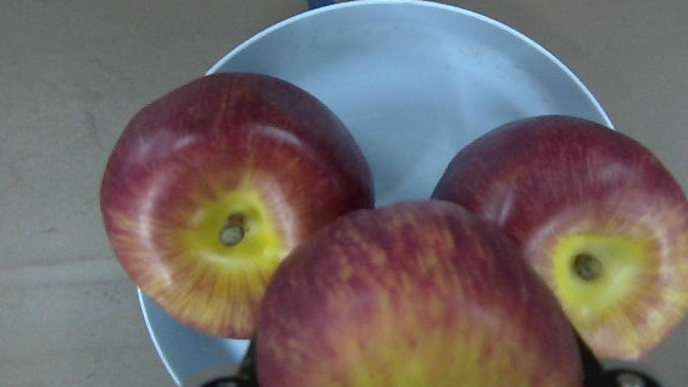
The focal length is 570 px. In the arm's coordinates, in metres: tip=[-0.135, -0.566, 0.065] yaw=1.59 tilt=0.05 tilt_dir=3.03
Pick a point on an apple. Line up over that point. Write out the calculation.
Apple: at (237, 164)
Where the gripper would land: (397, 255)
Gap right in the picture ≈ -0.045 m
Gap up in the picture ≈ 0.048 m
Picture right, in the arm's axes = (cos(yaw), sin(yaw)) = (cos(1.59), sin(1.59)) = (-0.019, 1.000)
Picture up, in the arm's axes = (-sin(yaw), cos(yaw)) = (-1.000, -0.019)
Move = gap right × picture right + gap up × picture up = -0.045 × (-0.019, 1.000) + 0.048 × (-1.000, -0.019) = (-0.047, -0.046) m
Target = tip + move = (-0.135, -0.566) + (-0.047, -0.046) = (-0.182, -0.612) m
Distance to move = √((-0.047)² + (-0.046)²) = 0.066 m
Lined up to begin with (within 0.02 m)? 0.066 ≥ 0.02, so no
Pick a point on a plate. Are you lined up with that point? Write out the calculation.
Plate: at (419, 75)
Where the gripper would land: (397, 255)
Gap right in the picture ≈ 0.009 m
Gap up in the picture ≈ 0.072 m
Picture right, in the arm's axes = (cos(yaw), sin(yaw)) = (cos(1.59), sin(1.59)) = (-0.019, 1.000)
Picture up, in the arm's axes = (-sin(yaw), cos(yaw)) = (-1.000, -0.019)
Move = gap right × picture right + gap up × picture up = 0.009 × (-0.019, 1.000) + 0.072 × (-1.000, -0.019) = (-0.072, 0.008) m
Target = tip + move = (-0.135, -0.566) + (-0.072, 0.008) = (-0.207, -0.558) m
Distance to move = √((-0.072)² + 0.008²) = 0.072 m
Lined up (within 0.02 m)? 0.072 ≥ 0.02, so no
